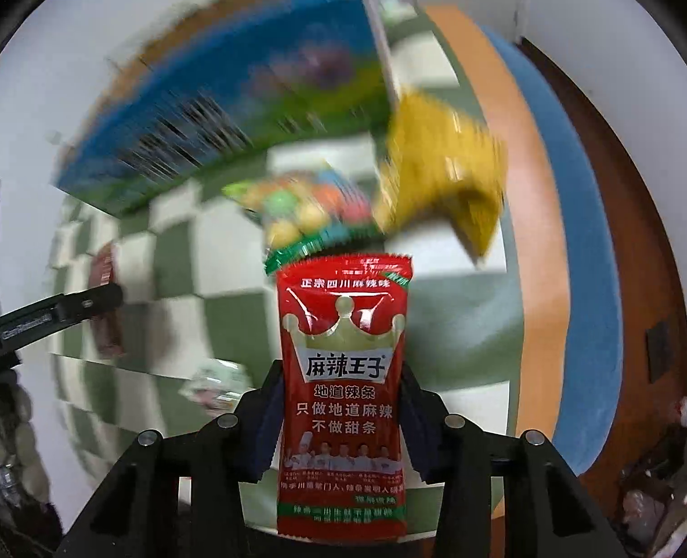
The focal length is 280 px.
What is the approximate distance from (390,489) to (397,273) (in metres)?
0.08

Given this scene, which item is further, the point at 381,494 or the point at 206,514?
the point at 381,494

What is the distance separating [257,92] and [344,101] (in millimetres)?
57

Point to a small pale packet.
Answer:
(215,382)

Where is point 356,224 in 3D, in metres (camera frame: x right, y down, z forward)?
(0.008, -0.032, 0.161)

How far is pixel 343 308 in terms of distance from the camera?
100mm

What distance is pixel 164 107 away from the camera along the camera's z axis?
129mm

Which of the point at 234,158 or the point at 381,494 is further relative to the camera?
the point at 234,158

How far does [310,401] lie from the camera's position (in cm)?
9.3

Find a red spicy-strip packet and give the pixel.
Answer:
(342, 396)

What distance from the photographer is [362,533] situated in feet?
0.22

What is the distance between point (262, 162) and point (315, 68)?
8.8 cm

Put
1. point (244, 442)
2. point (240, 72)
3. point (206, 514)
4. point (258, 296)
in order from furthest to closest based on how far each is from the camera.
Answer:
point (258, 296), point (240, 72), point (244, 442), point (206, 514)

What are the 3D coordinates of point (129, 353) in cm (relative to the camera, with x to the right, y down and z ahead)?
(-20.6, 6.7, 20.2)

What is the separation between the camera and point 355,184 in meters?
0.17

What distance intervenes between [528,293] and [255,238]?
7.24 inches

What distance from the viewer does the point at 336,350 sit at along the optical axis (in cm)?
9.8

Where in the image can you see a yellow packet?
(446, 174)

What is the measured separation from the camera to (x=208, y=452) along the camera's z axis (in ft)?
0.19

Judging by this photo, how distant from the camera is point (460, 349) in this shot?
0.15m
